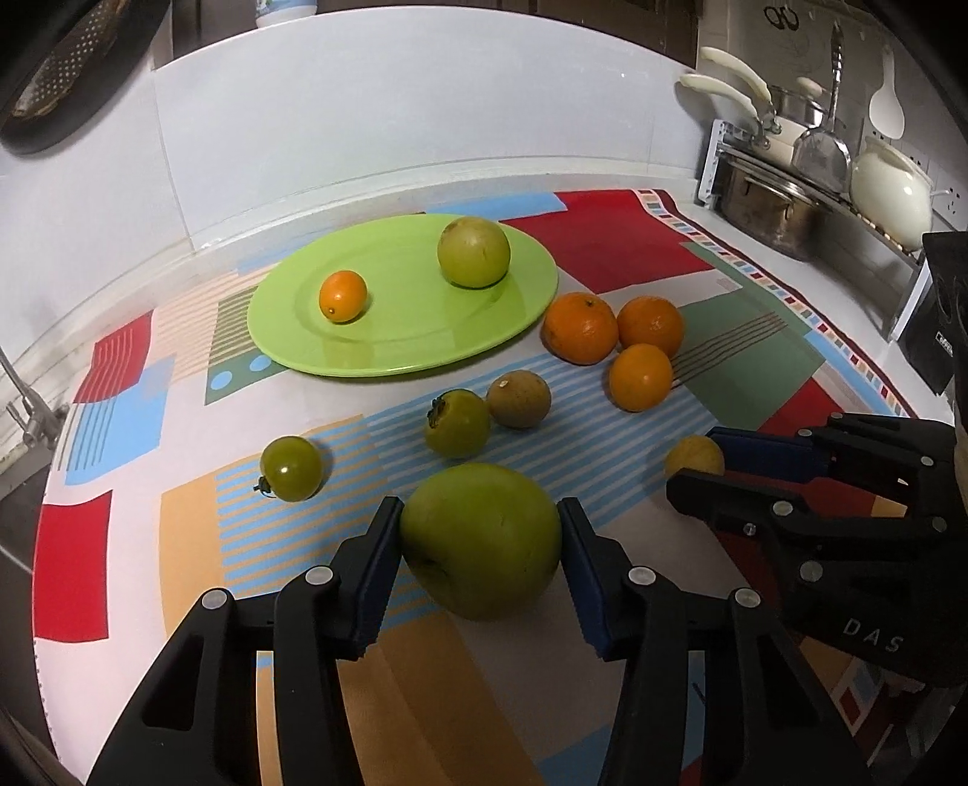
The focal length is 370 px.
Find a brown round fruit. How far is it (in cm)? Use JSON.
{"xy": [519, 399], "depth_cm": 15.9}
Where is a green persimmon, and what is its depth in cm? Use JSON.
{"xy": [457, 422], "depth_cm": 14.8}
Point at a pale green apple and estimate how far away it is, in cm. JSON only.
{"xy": [474, 251], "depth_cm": 21.8}
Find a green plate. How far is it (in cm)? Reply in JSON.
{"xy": [394, 351], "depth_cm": 18.9}
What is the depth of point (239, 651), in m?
0.055
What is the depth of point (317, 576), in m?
0.074
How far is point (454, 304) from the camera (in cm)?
23.4
